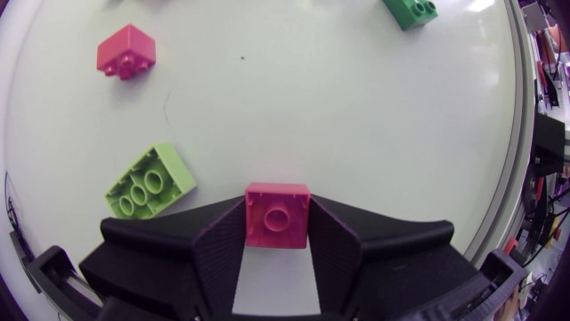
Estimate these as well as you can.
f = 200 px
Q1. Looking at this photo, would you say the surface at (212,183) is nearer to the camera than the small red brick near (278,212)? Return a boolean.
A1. False

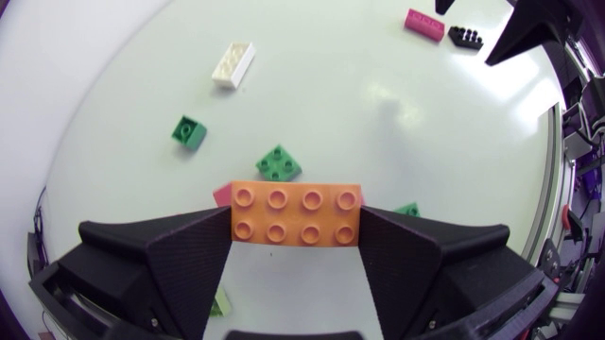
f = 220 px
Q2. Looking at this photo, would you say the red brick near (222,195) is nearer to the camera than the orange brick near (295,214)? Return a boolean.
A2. False

